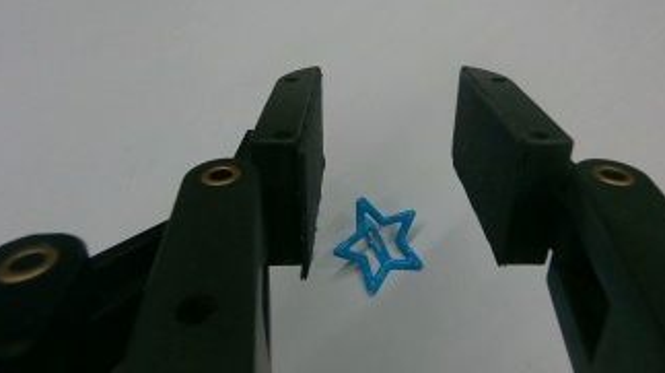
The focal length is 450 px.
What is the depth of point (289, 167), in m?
0.080
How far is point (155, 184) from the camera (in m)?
0.175
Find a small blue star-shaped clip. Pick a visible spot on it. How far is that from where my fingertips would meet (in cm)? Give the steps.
Where the fingertips would meet: at (398, 133), depth ~ 11.2 cm
Small blue star-shaped clip: at (371, 221), depth ~ 16.3 cm
Ahead = object depth - fingertip depth = 16.3 - 11.2 = 5.1 cm
Right of the fingertips ~ -0.5 cm
Down from the fingertips ~ 3.3 cm
Total distance = sqrt(ahead**2 + right**2 + down**2) = sqrt(5.1**2 + (-0.5)**2 + 3.3**2) = 6.1 cm
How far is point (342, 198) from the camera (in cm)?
17.0
